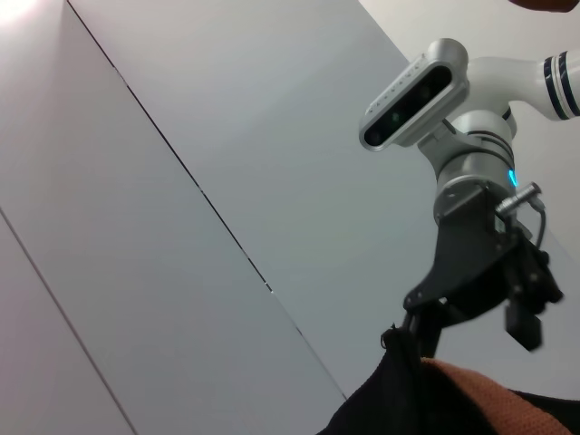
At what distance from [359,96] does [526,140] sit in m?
0.713

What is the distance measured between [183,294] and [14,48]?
39.7 centimetres

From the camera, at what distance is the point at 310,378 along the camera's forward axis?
0.795 meters

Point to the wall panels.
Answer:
(182,227)

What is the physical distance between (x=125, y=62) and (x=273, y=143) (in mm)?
290

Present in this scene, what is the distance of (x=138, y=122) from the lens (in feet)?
2.854

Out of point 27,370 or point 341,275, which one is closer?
point 27,370

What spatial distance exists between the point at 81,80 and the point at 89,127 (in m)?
0.099

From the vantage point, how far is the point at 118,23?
36.82 inches

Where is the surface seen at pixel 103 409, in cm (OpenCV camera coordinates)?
(-16.5, 17.3, 51.0)

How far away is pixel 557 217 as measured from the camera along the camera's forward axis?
1.346 metres

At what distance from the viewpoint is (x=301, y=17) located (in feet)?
2.854

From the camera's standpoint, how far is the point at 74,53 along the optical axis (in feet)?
2.773

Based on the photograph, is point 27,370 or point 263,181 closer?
point 27,370

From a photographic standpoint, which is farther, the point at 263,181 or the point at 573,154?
the point at 573,154

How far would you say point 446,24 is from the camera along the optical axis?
1.704 m

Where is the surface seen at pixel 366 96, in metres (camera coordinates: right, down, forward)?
(0.126, -0.188, 0.842)

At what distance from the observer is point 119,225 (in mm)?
686
